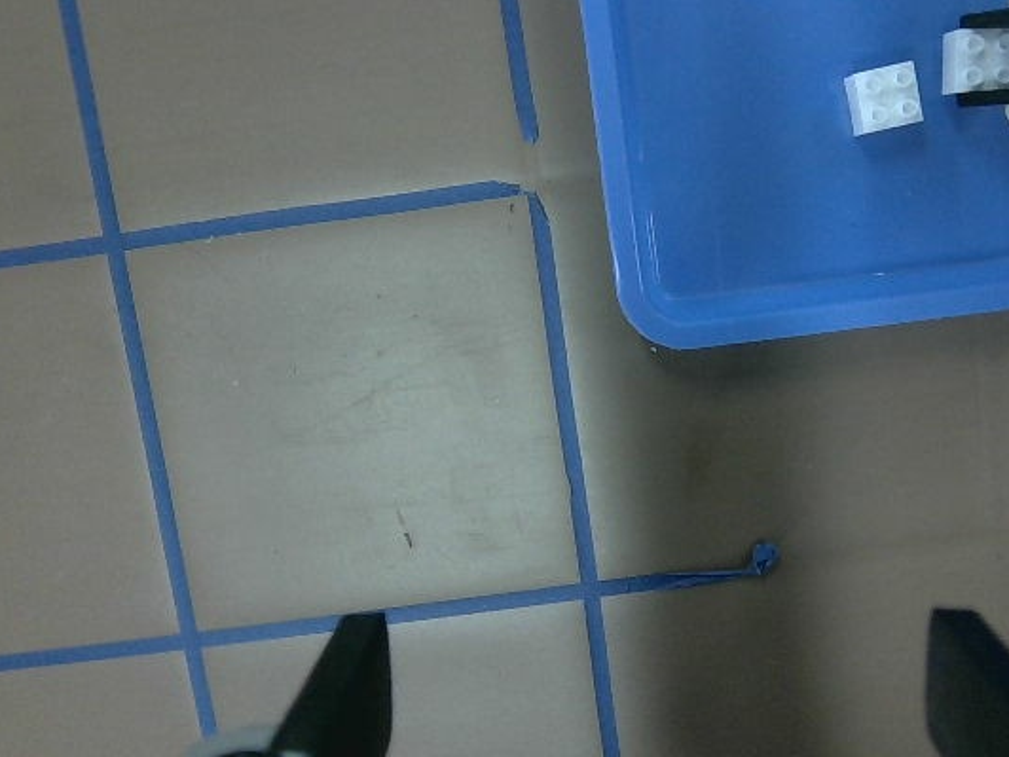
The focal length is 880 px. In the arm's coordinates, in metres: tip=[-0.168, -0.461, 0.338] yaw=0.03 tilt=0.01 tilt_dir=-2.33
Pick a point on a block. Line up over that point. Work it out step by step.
Block: pixel (882, 93)
Going straight down, the gripper lands at: (621, 336)
Gap right in the picture ≈ 0.140 m
Gap up in the picture ≈ 0.132 m
Picture right, in the arm's axes = (cos(yaw), sin(yaw)) = (cos(0.03), sin(0.03)) = (1.000, 0.030)
Picture up, in the arm's axes = (-sin(yaw), cos(yaw)) = (-0.030, 1.000)
Move = gap right × picture right + gap up × picture up = 0.140 × (1.000, 0.030) + 0.132 × (-0.030, 1.000) = (0.136, 0.136) m
New position = tip + move = (-0.168, -0.461) + (0.136, 0.136) = (-0.032, -0.325) m
Length of the move = √(0.136² + 0.136²) = 0.192 m
Lined up before moving (within 0.02 m)? 0.192 ≥ 0.02, so no
